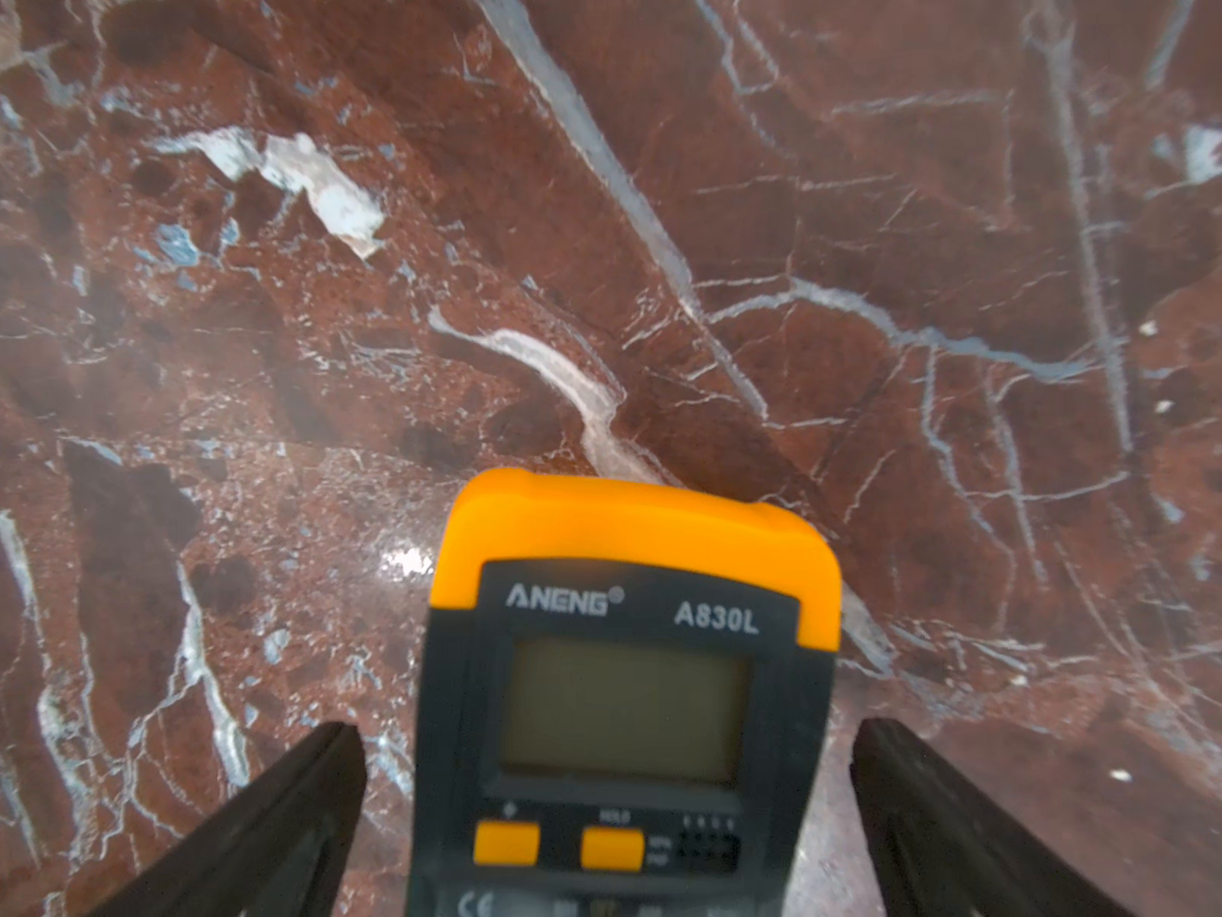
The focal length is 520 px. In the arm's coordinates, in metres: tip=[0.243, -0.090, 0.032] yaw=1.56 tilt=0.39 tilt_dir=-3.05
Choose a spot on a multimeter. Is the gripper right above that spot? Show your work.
Multimeter: at (625, 675)
Going straight down, the gripper lands at: (606, 746)
Error right in the image ~ 0.003 m
Error up in the image ~ 0.017 m
Image right, in the arm's axes = (cos(yaw), sin(yaw)) = (cos(1.56), sin(1.56)) = (0.011, 1.000)
Image up, in the arm's axes = (-sin(yaw), cos(yaw)) = (-1.000, 0.011)
Move = error right * image right + error up * image up = 0.003 * (0.011, 1.000) + 0.017 * (-1.000, 0.011) = (-0.017, 0.003) m
New position = tip + move = (0.243, -0.090) + (-0.017, 0.003) = (0.226, -0.087) m
Length of the move = sqrt((-0.017)**2 + 0.003**2) = 0.017 m
Lined up (within 0.02 m)? 0.017 < 0.02, so yes
